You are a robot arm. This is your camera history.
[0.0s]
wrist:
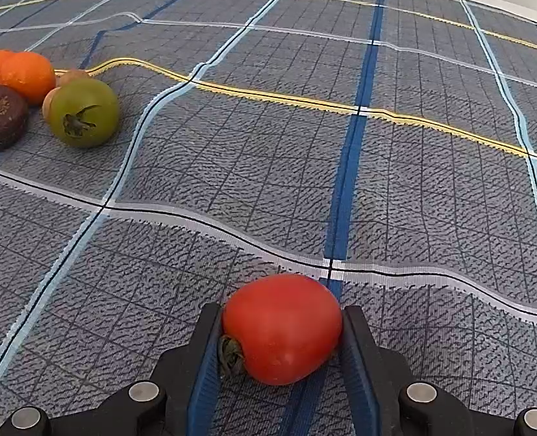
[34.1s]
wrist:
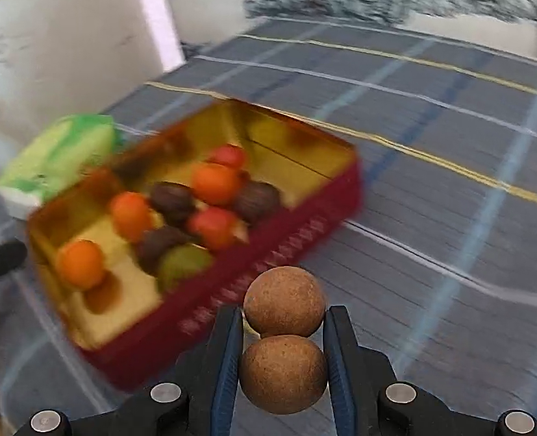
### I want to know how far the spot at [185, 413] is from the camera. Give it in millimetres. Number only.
77

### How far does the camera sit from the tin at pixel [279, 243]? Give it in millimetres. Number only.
261

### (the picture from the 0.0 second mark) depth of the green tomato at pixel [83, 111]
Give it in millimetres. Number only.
179

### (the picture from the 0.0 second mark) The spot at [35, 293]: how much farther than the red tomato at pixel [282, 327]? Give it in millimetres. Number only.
34

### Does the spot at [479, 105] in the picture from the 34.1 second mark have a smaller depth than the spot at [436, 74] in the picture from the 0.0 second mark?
no

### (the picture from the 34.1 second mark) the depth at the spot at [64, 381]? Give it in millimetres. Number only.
239

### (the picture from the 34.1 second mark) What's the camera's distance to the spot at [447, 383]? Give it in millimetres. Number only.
198

